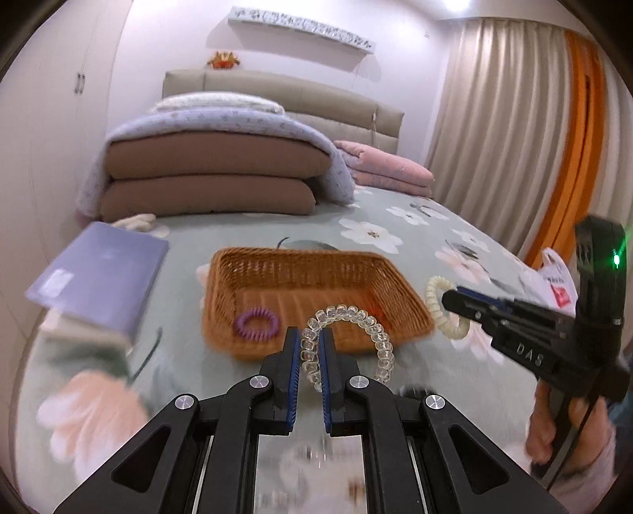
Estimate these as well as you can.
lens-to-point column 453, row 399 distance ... 261 mm
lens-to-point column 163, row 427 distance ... 48 mm
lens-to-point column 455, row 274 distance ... 584 mm
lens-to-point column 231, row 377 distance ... 247 mm
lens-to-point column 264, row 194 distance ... 628 mm
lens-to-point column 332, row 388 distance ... 74 mm
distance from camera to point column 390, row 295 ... 383 mm
